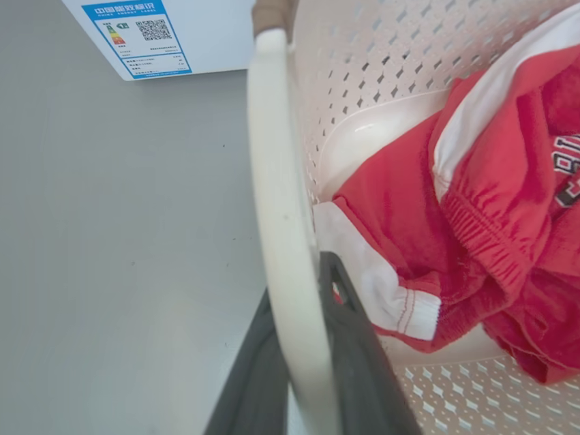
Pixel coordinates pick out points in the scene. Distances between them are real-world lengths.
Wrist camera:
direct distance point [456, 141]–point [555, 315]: 11.0 cm
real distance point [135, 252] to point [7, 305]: 9.4 cm
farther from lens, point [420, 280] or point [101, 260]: Point [101, 260]
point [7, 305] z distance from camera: 23.1 cm
